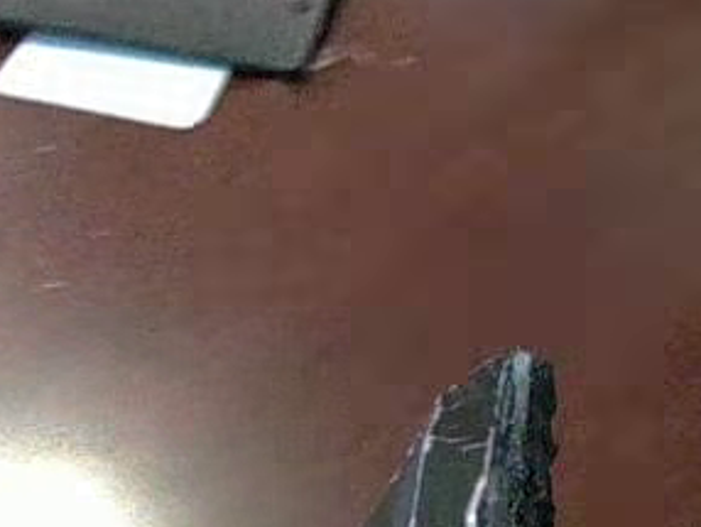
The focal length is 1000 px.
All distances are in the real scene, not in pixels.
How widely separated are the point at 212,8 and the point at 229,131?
0.040 m

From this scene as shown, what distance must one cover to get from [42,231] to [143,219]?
21mm

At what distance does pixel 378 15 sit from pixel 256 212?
0.067m

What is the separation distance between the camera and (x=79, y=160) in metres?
0.235

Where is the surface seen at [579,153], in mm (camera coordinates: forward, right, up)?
(223, 52, 25)

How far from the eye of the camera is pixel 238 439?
190 millimetres

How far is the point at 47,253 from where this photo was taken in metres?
0.220

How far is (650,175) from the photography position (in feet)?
0.714

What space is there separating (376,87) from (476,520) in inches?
6.90

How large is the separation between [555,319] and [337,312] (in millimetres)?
44

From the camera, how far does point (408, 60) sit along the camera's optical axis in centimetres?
24.5

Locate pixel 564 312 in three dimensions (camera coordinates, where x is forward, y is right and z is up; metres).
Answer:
(0.198, 0.044, -0.010)

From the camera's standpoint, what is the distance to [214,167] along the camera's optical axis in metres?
0.230

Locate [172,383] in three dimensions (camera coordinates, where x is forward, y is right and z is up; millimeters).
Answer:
(199, -33, -23)

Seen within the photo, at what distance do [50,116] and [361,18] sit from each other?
0.077 metres

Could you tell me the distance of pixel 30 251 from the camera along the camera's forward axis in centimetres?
22.1

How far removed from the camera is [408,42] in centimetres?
24.9

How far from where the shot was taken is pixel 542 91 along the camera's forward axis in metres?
0.235
